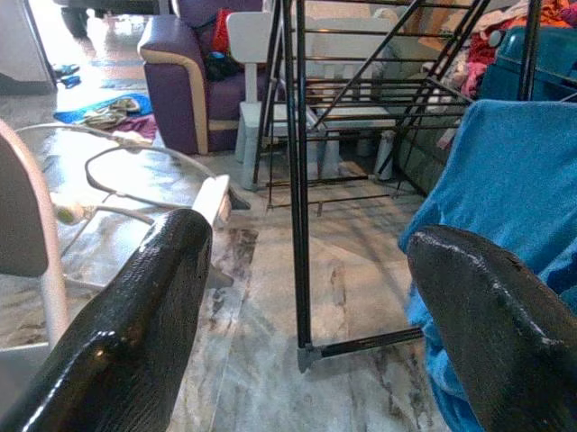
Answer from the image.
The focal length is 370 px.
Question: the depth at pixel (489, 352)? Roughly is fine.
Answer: about 7 cm

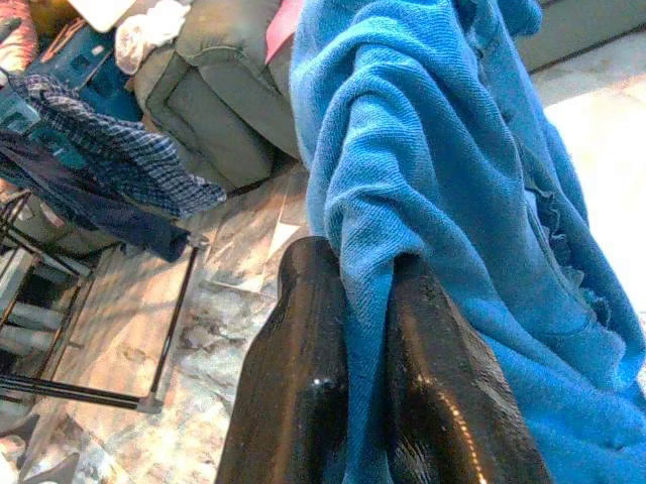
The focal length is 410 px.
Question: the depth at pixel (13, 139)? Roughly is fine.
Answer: about 73 cm

